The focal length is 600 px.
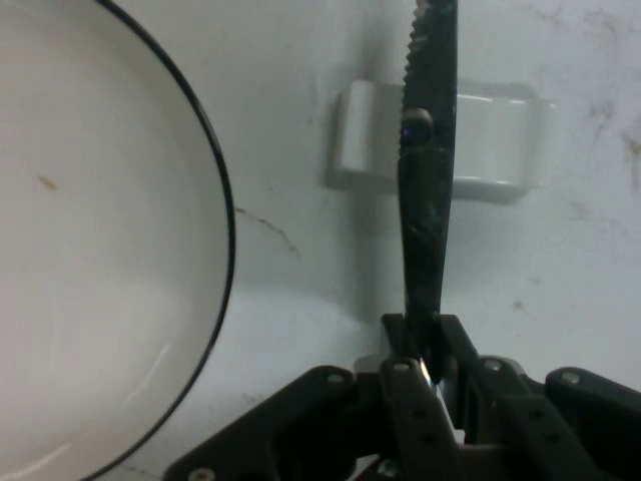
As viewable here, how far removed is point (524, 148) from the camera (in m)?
0.214

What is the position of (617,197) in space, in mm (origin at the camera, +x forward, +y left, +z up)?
(228, -111, 16)

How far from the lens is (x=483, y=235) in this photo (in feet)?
0.747

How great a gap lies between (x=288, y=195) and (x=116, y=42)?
3.08 inches

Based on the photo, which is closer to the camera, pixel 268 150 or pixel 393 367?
pixel 393 367

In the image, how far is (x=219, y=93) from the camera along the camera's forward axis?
217 millimetres

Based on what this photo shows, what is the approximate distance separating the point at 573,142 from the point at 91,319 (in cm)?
18.8

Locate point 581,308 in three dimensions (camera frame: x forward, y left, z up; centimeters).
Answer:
(23.3, -9.9, -2.6)

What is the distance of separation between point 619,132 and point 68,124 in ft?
0.651

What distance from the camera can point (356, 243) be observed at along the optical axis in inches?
8.88

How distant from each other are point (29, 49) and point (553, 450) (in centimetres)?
20.2

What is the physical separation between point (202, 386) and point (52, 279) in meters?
0.067

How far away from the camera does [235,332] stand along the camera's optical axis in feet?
0.745

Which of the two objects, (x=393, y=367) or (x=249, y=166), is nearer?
(x=393, y=367)

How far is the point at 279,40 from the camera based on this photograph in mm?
216

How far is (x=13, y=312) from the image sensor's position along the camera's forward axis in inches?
8.67

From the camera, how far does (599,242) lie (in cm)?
23.0

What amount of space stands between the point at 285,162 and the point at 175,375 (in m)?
0.086

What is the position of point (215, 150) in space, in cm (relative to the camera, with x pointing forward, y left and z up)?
(21.5, 3.7, 3.2)

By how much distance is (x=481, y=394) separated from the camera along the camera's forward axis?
129mm
